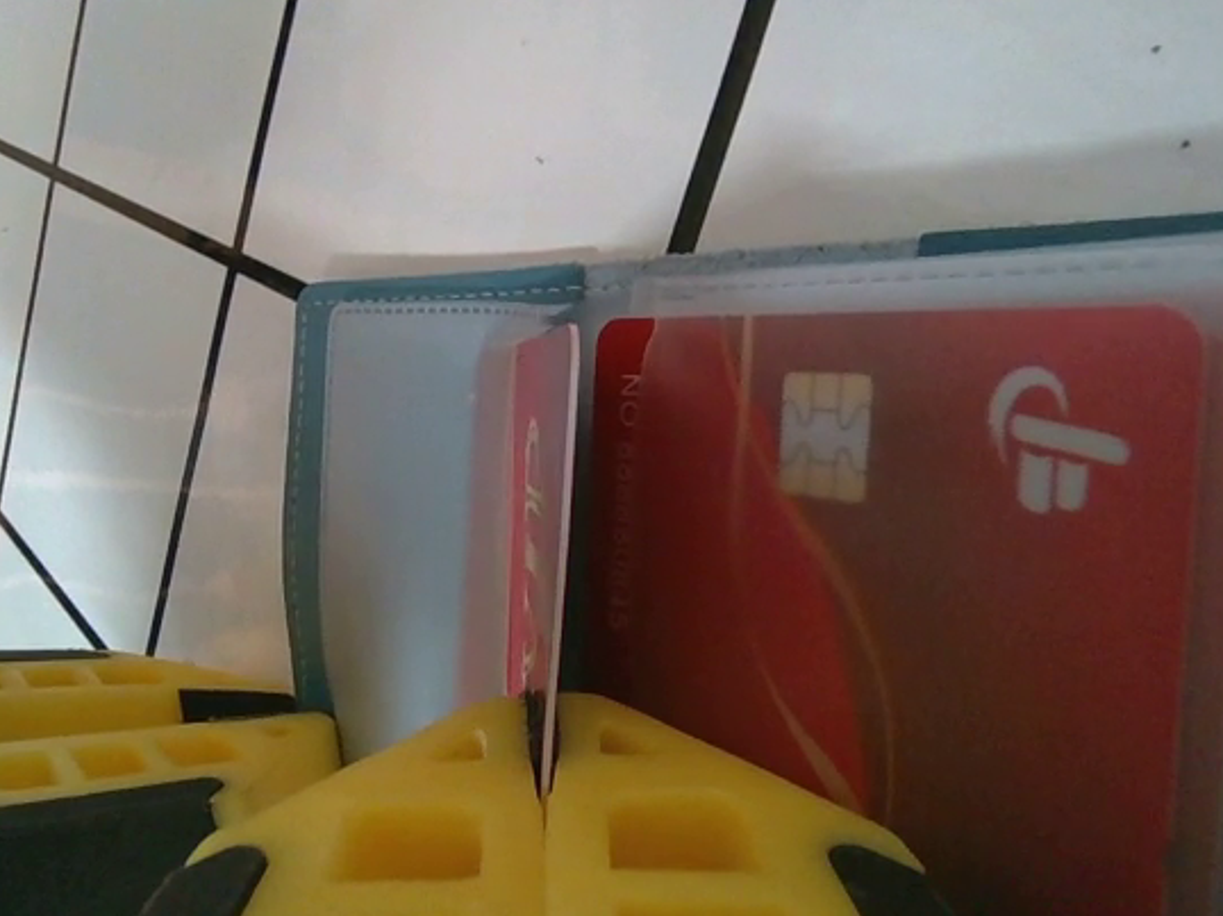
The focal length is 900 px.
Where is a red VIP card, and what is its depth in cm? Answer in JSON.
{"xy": [892, 558], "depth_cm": 8.1}
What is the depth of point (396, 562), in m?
0.136
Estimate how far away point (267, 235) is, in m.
0.170
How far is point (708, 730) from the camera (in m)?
0.095
